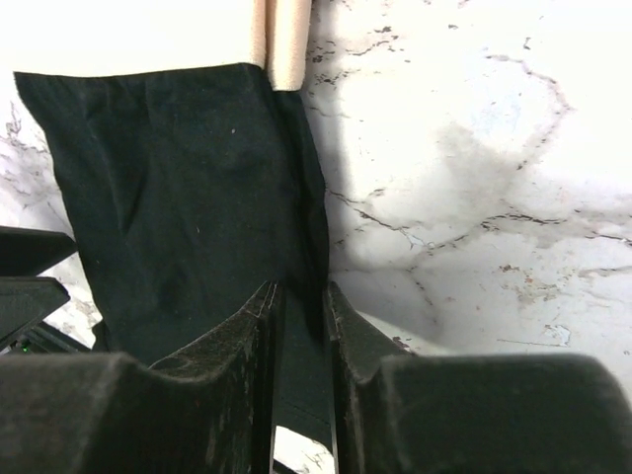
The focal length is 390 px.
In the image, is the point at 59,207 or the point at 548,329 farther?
the point at 59,207

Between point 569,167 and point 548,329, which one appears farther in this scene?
point 548,329

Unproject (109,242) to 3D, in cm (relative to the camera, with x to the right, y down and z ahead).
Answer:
(-11.1, 0.1, 20.2)

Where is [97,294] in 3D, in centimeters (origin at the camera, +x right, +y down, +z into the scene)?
(-13.1, 3.2, 22.6)

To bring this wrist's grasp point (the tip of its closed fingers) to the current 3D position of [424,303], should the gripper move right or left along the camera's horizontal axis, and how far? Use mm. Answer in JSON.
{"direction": "right", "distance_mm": 41}

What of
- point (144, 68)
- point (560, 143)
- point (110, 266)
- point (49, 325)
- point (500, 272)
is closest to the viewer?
point (560, 143)

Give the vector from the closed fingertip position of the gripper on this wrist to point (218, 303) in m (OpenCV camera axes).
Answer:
(-0.041, 0.011, 0.032)

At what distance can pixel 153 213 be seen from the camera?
173mm

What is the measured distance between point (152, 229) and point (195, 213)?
0.033m

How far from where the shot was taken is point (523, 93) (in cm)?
8.9

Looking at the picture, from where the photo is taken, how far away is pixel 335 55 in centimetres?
10.8

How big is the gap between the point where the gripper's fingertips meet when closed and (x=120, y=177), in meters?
0.094

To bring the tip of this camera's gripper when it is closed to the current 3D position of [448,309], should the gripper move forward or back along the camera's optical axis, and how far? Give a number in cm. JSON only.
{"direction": "back", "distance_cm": 2.2}

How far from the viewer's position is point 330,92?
0.114m

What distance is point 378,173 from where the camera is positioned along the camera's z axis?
118 millimetres

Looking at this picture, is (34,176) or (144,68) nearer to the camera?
(144,68)

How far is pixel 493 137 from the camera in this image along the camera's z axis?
97 mm

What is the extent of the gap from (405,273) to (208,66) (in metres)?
0.091

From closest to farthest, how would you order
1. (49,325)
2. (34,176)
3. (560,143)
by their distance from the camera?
1. (560,143)
2. (34,176)
3. (49,325)

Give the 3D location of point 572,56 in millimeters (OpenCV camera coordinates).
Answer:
(54, -39, 81)

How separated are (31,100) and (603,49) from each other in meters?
0.212

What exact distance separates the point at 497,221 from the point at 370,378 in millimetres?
80

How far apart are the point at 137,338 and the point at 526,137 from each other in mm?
226

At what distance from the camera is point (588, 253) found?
0.319 ft

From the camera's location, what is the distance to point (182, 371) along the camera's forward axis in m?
0.065

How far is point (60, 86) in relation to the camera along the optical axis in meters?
0.160

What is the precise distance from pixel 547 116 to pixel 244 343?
0.087 metres
